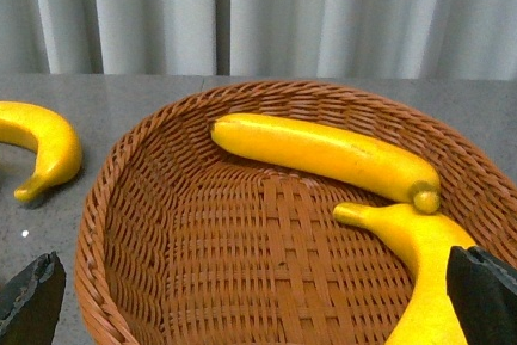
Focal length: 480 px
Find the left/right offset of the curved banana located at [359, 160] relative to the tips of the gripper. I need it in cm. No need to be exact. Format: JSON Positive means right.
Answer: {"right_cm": 11}
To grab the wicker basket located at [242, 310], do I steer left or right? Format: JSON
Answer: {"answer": "right"}
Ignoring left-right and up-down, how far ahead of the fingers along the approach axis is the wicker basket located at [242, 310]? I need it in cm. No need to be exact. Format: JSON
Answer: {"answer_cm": 12}
